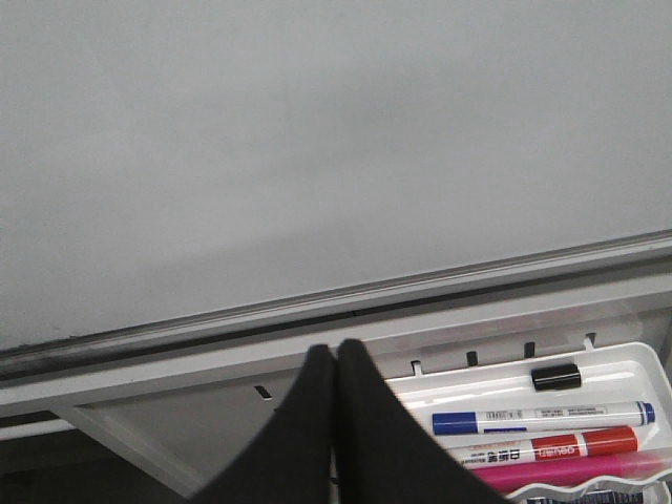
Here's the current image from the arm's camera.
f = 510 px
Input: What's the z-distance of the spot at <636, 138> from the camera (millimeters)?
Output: roughly 227 mm
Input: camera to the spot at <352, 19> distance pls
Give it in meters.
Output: roughly 0.184 m
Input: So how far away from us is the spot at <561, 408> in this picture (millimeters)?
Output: roughly 355 mm
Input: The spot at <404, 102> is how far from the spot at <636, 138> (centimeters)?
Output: roughly 10.6 cm
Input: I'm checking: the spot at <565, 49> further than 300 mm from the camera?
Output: no
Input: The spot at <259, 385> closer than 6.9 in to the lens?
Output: no
